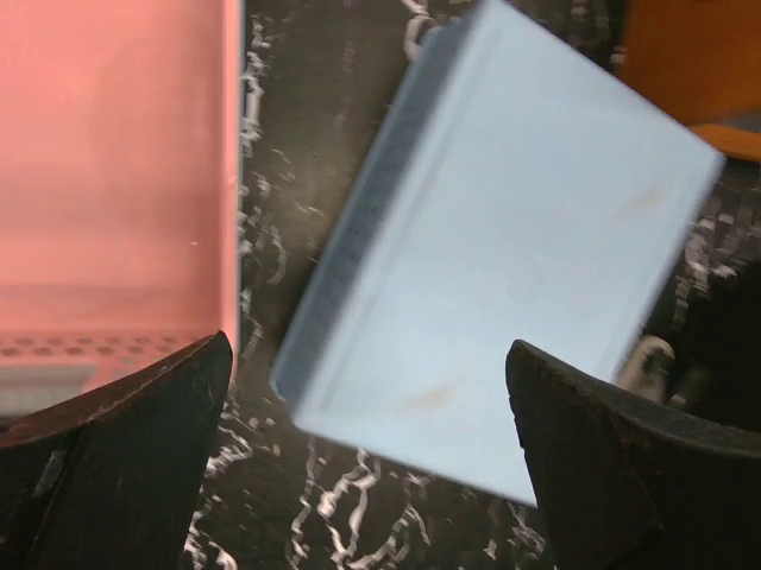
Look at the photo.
Can you tell me the distance from the gripper's fingers to the pink basket at pixel (120, 89) in millimeters? Roughly is fine.
approx 248 mm

